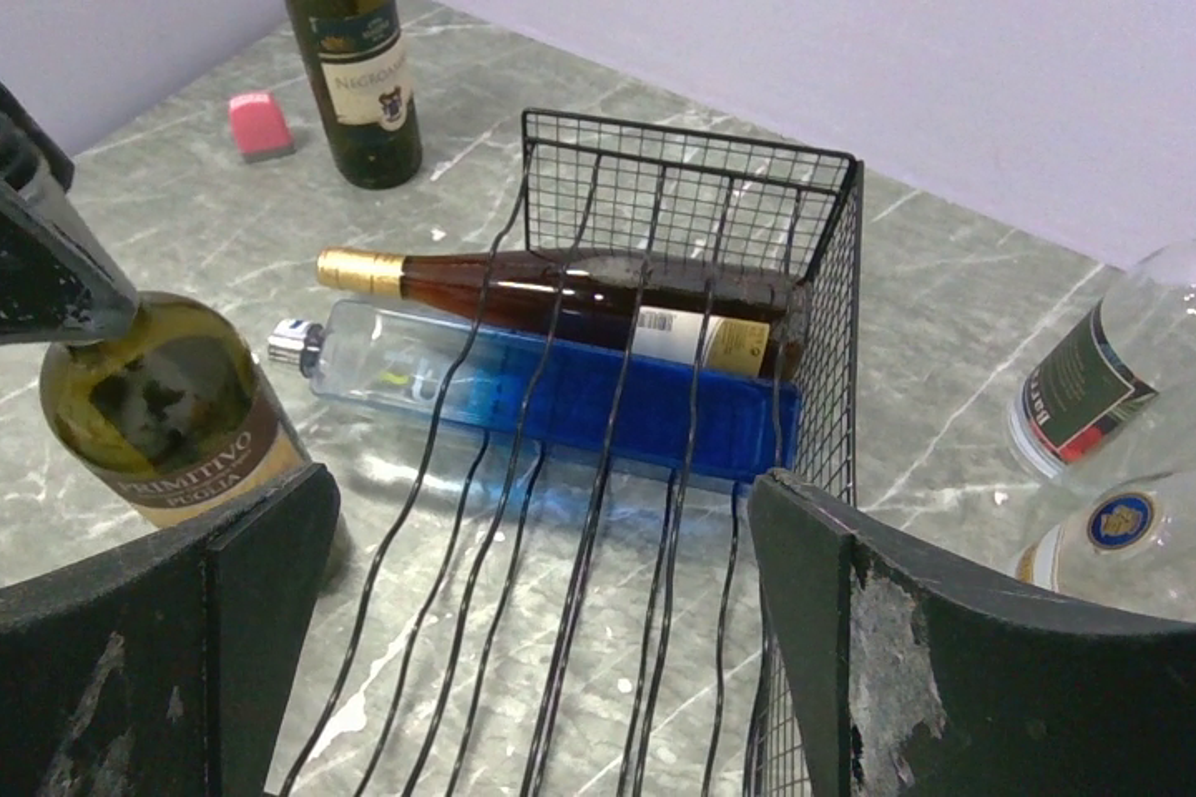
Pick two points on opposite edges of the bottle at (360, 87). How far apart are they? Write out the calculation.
Real size ≈ 7.1 cm
Edges: (316, 99), (409, 75)
Apparent size = √((409 − 316)² + (99 − 75)²) = 96 px
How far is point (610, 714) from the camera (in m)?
0.378
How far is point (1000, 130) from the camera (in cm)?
54.7
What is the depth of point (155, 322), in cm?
25.1
